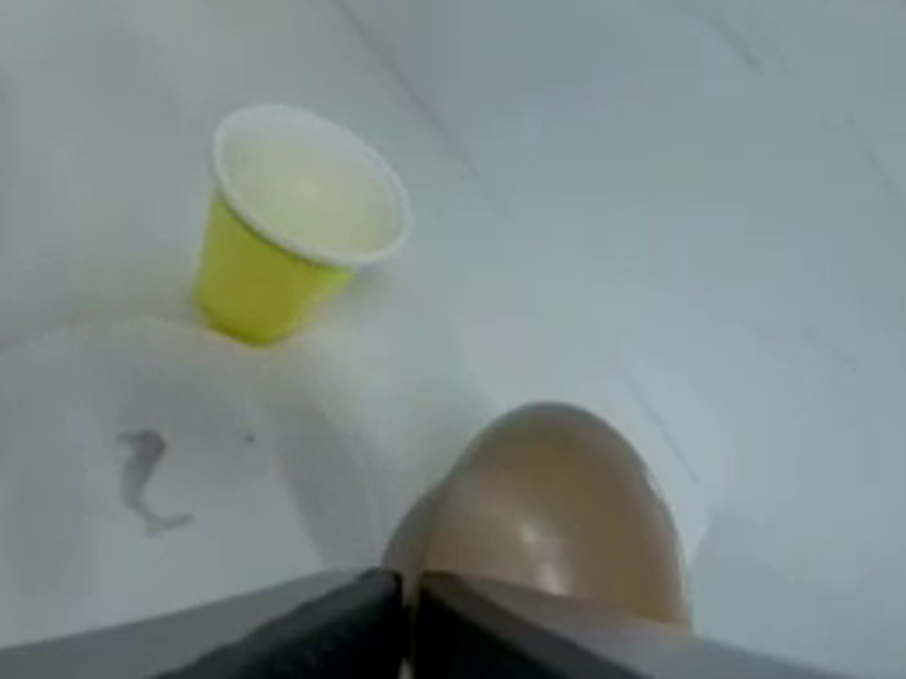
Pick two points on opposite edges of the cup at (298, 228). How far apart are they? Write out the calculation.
Actual size ≈ 6.5 cm
Endpoints: (212, 218), (399, 241)
Size in pixels = √((399 − 212)² + (241 − 218)²) = 188 px
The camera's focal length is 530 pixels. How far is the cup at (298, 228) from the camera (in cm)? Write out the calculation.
Depth = focal length × actual size ÷ size in pixels = 530 × 6.5 ÷ 188 = 18.3 cm
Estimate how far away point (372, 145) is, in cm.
34.9
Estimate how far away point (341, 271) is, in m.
0.17
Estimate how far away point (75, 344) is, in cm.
16.4
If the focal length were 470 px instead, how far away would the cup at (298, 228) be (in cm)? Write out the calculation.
Depth = focal length × actual size ÷ size in pixels = 470 × 6.5 ÷ 188 = 16.2 cm
